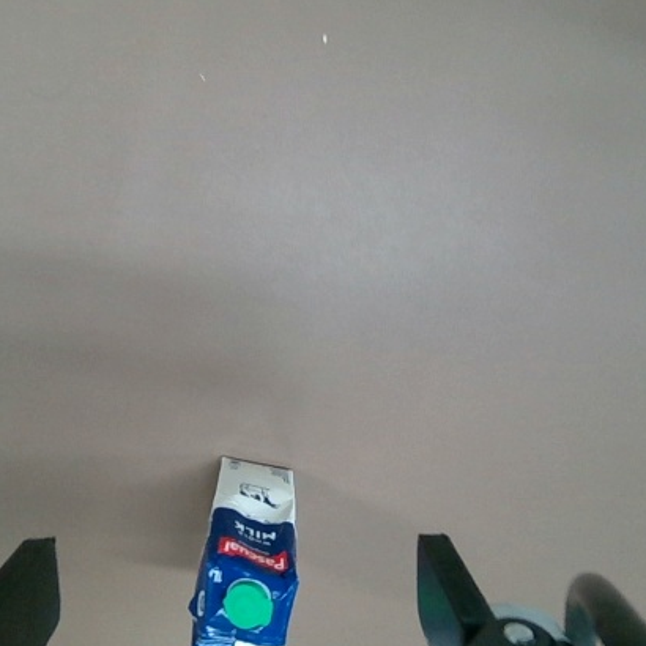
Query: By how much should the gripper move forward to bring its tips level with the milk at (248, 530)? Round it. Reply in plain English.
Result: Counting only the direction the gripper points, the milk at (248, 530) is ahead of the jaw tips by 32 cm.
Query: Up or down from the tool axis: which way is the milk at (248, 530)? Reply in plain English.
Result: In the gripper's frame, the vertical direction toward the milk at (248, 530) is down.
